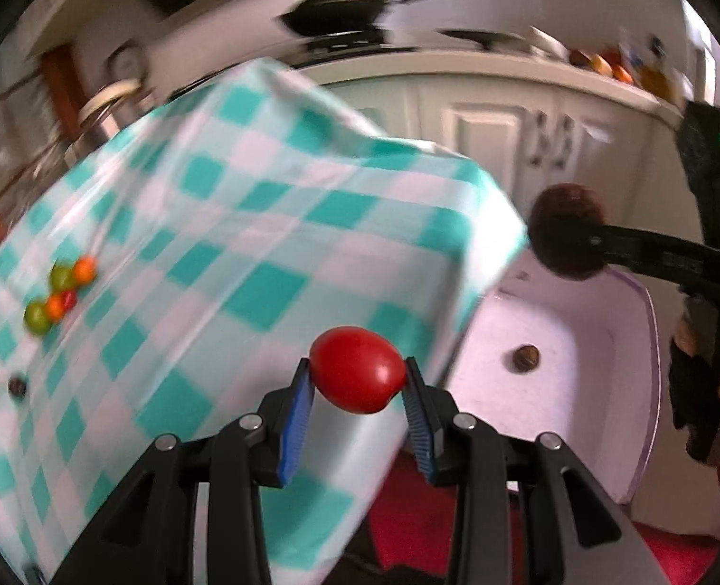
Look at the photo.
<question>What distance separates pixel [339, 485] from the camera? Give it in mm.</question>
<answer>about 123 mm</answer>
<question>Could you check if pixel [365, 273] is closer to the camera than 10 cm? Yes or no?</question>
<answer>no</answer>
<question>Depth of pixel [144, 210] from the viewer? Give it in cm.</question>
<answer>about 33 cm</answer>
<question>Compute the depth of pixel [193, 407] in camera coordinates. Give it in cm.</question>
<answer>about 16 cm</answer>
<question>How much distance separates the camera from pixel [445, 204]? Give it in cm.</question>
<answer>about 25 cm</answer>
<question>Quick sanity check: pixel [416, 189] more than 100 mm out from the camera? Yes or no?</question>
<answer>yes</answer>
